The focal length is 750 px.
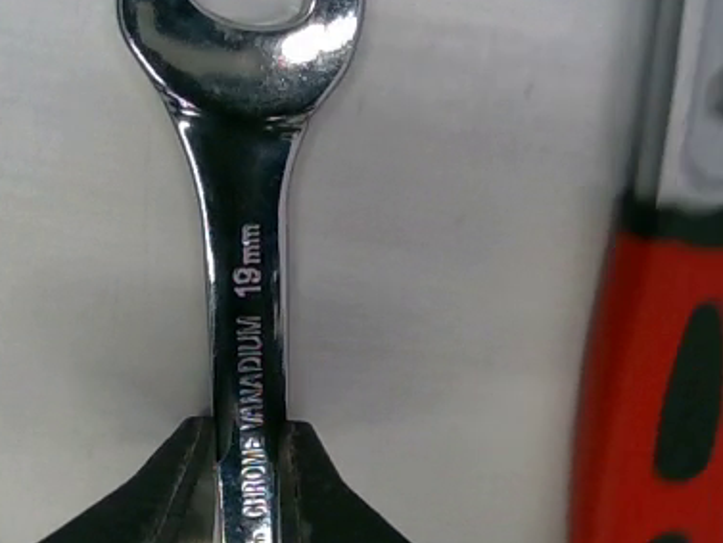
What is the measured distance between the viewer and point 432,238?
0.136 meters

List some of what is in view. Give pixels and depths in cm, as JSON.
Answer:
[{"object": "spanner", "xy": [246, 263], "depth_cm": 12.5}, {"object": "red wrench", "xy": [681, 378], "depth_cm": 14.3}]

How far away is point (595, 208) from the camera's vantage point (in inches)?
5.54

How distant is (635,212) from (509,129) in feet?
0.090

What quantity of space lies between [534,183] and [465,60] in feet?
0.082

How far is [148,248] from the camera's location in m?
0.125

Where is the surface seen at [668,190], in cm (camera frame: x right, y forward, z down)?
(5.1, 13.3, -1.3)

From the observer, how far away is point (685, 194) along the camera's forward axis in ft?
0.434

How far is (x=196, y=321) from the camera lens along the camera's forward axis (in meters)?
0.132

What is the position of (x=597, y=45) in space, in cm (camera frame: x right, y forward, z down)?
(3.7, 13.0, -3.6)

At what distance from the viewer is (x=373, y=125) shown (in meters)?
0.126

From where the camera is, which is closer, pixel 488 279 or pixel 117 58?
pixel 117 58

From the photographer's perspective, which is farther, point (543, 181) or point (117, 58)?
point (543, 181)

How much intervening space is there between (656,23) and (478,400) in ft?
0.237

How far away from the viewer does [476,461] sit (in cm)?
15.7

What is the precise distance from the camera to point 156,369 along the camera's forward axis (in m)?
0.134

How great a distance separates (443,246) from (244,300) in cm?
3.7
